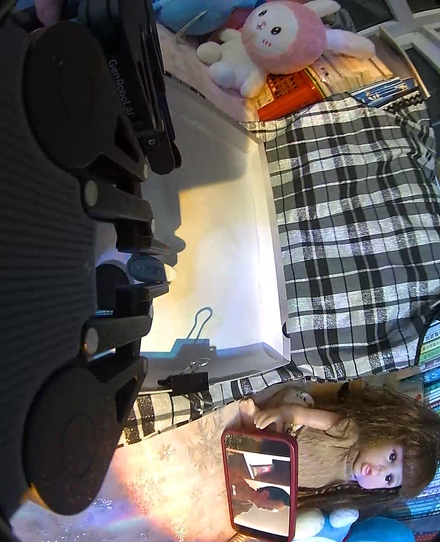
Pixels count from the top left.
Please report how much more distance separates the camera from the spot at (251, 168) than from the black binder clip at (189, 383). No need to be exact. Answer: Relative to the camera, the spot at (251, 168) is deeper than the black binder clip at (189, 383) by 7 in.
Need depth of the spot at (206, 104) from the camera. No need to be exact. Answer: The spot at (206, 104) lies at roughly 10 in from the camera.
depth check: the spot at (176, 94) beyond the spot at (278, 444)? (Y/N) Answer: Y
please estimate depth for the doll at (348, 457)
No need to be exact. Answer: The camera is separated from the doll at (348, 457) by 8 in.
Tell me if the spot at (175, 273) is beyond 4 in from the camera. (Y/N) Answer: Y
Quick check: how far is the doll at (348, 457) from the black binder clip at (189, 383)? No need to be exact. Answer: The direct distance between the doll at (348, 457) and the black binder clip at (189, 383) works out to 8 in.
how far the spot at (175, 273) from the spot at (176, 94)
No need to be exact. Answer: The spot at (175, 273) and the spot at (176, 94) are 8 in apart.
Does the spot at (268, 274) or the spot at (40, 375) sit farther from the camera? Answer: Seen from the camera, of the spot at (268, 274) and the spot at (40, 375) the further one is the spot at (268, 274).
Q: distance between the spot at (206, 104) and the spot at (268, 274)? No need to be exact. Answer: The spot at (268, 274) lies at a distance from the spot at (206, 104) of about 9 in.
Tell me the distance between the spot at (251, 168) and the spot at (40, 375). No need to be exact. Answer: A straight line from the spot at (251, 168) to the spot at (40, 375) would be 14 in long.
